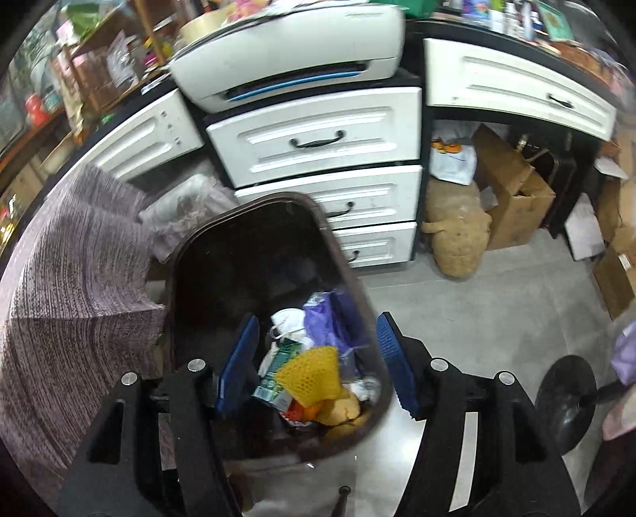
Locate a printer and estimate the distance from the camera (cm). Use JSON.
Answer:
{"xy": [290, 60], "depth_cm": 30.0}

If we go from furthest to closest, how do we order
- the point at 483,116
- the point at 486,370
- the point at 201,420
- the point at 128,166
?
the point at 486,370
the point at 128,166
the point at 483,116
the point at 201,420

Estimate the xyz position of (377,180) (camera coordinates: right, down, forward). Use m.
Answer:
(0.130, -0.173, 0.521)

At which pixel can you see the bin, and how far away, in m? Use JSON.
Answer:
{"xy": [199, 310], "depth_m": 0.308}

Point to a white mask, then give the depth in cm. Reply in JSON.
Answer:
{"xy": [288, 320], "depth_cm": 46.4}

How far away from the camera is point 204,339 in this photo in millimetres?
298

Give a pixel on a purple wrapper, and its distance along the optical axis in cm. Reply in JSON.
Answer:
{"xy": [330, 322], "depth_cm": 41.4}

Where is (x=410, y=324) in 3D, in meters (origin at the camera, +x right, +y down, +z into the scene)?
(0.280, 0.206, 0.702)

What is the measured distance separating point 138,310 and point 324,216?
8.54 inches

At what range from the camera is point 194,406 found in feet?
0.178

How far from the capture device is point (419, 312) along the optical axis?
2.354 ft

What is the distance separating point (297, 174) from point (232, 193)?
0.551 feet

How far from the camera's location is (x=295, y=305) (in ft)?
1.601

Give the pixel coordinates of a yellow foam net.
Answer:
(310, 374)

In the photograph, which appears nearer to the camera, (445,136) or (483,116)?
(483,116)

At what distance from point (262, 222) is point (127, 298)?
0.673 feet

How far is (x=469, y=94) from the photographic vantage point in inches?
13.67

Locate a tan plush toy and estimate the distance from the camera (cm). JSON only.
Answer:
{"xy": [457, 235], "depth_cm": 63.4}

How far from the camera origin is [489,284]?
2.335 feet

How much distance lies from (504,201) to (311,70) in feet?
2.298

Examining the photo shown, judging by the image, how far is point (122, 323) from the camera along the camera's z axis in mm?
154

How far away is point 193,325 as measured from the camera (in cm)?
27.8

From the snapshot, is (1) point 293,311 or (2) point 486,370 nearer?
(1) point 293,311
